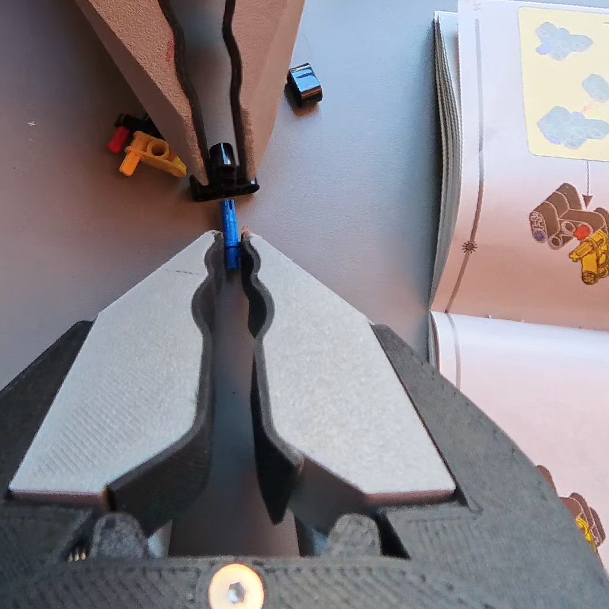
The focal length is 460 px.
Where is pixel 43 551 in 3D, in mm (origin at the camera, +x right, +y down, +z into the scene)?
(-33, 31, 54)

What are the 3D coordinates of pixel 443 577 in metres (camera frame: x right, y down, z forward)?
(0.015, 0.030, 0.056)

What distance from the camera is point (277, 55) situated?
0.124 m

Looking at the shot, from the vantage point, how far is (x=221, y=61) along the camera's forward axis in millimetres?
167

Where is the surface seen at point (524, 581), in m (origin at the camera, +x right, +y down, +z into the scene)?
(0.025, 0.033, 0.062)

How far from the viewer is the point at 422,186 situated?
0.552 ft

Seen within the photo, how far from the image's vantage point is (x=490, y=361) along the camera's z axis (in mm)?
151

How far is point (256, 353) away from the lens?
0.295 ft

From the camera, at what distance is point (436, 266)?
0.158 meters

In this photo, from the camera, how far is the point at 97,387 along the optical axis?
0.076 meters

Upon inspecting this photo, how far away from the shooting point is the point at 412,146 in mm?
171

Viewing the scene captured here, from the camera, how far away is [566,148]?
0.497 feet
